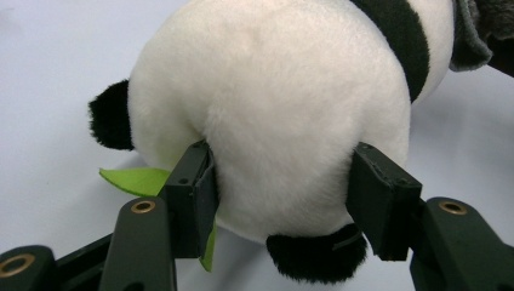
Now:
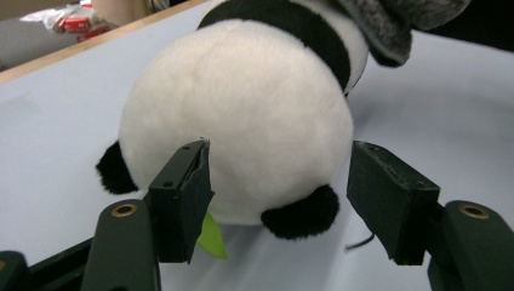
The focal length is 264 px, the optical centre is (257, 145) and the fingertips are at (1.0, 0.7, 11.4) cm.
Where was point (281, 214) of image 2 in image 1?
[294, 244]
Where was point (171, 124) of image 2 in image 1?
[205, 94]
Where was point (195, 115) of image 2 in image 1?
[240, 94]
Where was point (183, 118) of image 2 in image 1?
[223, 92]
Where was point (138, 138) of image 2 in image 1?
[161, 97]
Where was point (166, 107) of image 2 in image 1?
[205, 68]
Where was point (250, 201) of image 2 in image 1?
[262, 219]
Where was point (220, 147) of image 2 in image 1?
[256, 147]
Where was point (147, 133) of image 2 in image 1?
[172, 96]
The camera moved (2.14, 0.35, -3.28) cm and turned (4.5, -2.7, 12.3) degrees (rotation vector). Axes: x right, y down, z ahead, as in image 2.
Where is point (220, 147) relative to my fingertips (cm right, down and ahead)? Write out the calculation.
Match in image 1: (256, 147)
Lens distortion: small
Corrected for the turn = (256, 147) rotated by (-4.5, 2.7, -12.3) degrees = (271, 166)
Disparity in x = 271 - 220 = 51 px
Pixels from centre = 271 - 257 = 14 px
Depth = (focal length * move right - pixels from centre * move ahead) / disparity = (264 * 2.14 - 14 * (-3.28)) / 51 = (564.96 - (-45.92)) / 51 = 610.88 / 51 = 12.0 cm
Right of the camera = (x - centre x) * depth / focal length = (220 - 257) * 12.0 / 264 = -1.7 cm
Down from the camera = (y - centre y) * depth / focal length = (147 - 145) * 12.0 / 264 = 0.1 cm
From the fingertips = (right, down, depth) - fingertips = (-1.7, 0.1, 12.0) - (1.0, 0.7, 11.4) = (-2.7, -0.6, 0.6) cm
Between the fingers? maybe
